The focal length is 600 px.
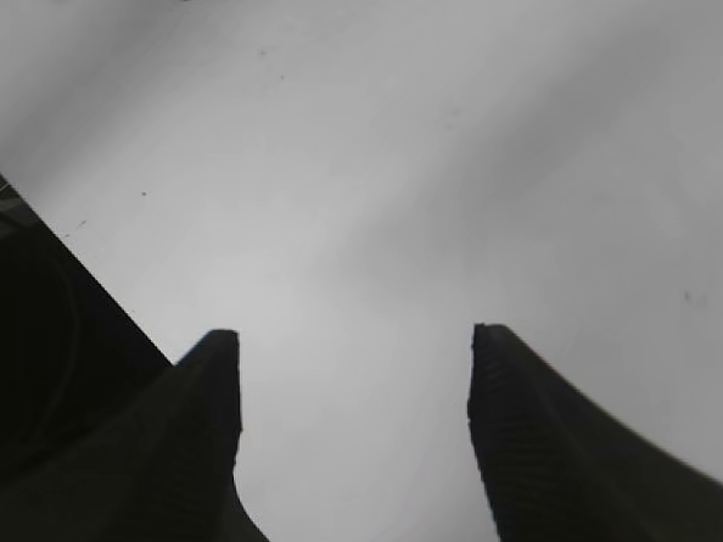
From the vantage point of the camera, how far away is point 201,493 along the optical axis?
0.321 feet

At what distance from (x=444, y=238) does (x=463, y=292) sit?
0.032 meters

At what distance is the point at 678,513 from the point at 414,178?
0.904ft

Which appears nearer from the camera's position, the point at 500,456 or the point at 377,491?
the point at 500,456

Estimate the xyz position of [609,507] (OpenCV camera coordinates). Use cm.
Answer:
(2.6, 2.5, 6.5)

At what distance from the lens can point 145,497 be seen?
73 millimetres

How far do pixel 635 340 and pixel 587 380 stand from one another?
3.5 centimetres

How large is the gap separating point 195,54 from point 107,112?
58mm

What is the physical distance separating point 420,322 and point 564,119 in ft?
0.445

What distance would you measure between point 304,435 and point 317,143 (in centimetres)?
16.4

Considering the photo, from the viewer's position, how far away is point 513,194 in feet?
1.075

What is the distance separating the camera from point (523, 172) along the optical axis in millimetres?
327

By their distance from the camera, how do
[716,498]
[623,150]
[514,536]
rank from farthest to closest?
[623,150] > [514,536] > [716,498]

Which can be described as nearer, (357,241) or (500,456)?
(500,456)

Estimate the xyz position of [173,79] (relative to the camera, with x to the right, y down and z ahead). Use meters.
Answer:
(-0.104, -0.105, 0.327)

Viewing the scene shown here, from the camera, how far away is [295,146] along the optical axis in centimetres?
32.8

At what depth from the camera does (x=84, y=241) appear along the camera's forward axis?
336 mm

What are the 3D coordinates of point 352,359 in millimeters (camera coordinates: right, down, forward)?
(-5, 50, 338)

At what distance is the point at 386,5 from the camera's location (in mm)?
320

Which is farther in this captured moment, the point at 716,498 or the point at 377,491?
the point at 377,491

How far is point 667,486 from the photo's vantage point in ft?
0.227

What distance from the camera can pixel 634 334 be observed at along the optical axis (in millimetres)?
333

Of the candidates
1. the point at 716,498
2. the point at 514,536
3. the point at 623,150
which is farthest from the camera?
the point at 623,150
